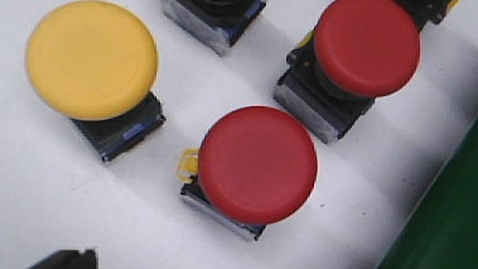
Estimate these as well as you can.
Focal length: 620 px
With left and right reversed by mistake, which of the red button located at column 257, row 161 or the yellow button located at column 92, row 56 would be picked as 'the one on the right'? The yellow button.
If the red button located at column 257, row 161 and the yellow button located at column 92, row 56 were packed into a tray keeping their left-to-right order from the photo, which end would the yellow button located at column 92, row 56 go in, left or right? Left.
